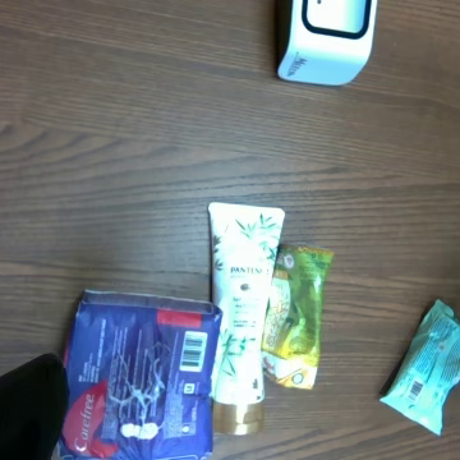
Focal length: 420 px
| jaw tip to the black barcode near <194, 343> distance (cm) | 27.1 |
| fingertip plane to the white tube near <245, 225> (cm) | 30.2 |
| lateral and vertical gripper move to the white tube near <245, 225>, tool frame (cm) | left by 3.2, down by 10.4 |
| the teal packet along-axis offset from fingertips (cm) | 28.7 |
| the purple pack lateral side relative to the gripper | left |
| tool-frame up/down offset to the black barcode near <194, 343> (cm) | down by 16.6 |
